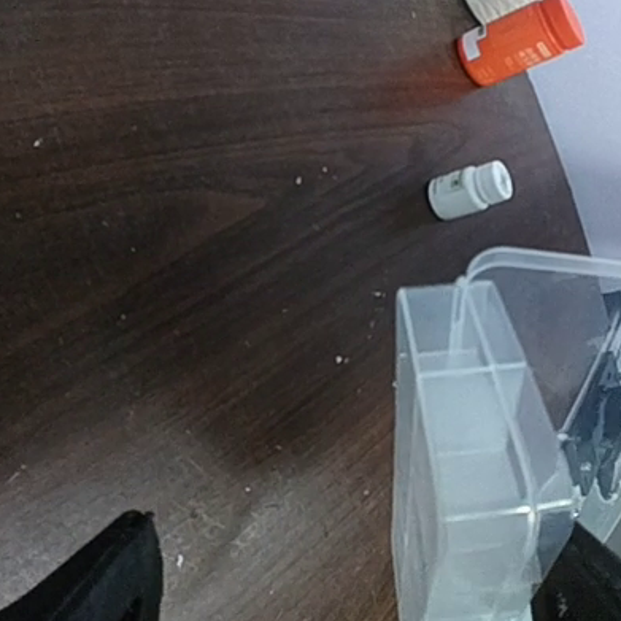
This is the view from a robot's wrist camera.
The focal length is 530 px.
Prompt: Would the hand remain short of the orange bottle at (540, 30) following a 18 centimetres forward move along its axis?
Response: Yep.

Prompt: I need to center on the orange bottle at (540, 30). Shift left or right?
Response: right

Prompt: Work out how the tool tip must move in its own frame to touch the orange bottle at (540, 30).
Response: Right by 16.0 centimetres; up by 10.5 centimetres; forward by 37.9 centimetres.

